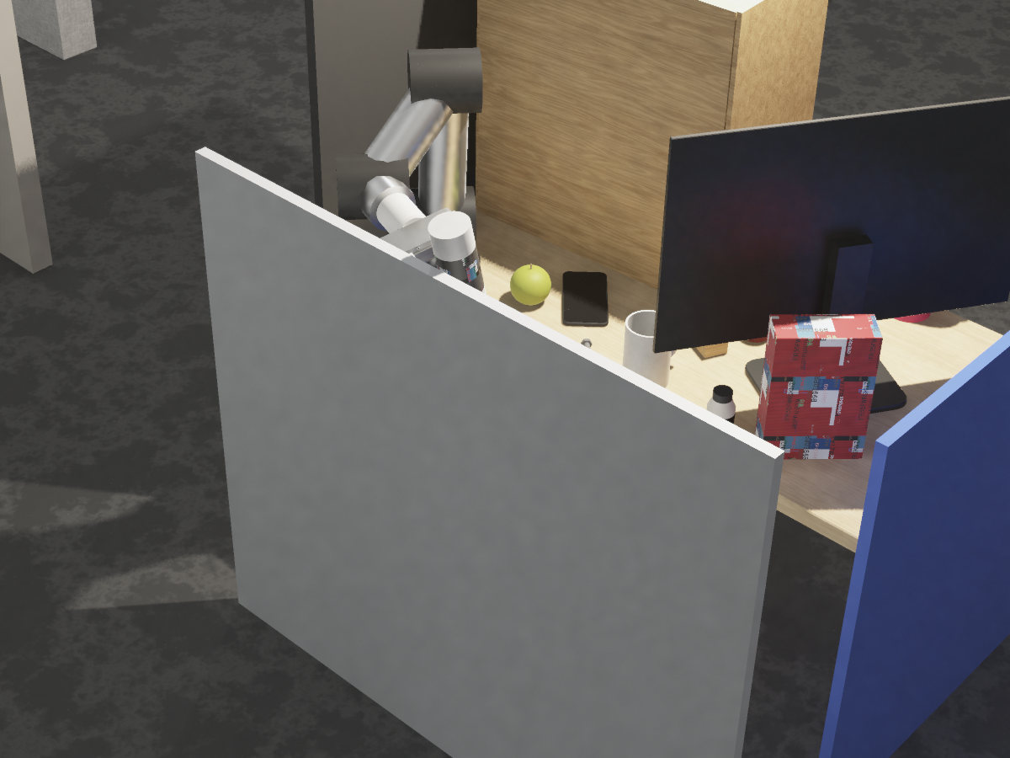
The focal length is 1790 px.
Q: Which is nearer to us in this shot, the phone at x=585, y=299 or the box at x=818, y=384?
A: The box
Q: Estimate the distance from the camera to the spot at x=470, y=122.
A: About 3.26 m
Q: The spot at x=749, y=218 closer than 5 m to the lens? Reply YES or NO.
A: YES
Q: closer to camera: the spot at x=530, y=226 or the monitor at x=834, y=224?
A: The monitor at x=834, y=224
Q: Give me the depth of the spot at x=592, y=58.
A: About 2.89 m
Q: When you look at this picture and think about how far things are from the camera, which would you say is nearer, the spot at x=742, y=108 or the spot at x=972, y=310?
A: The spot at x=742, y=108
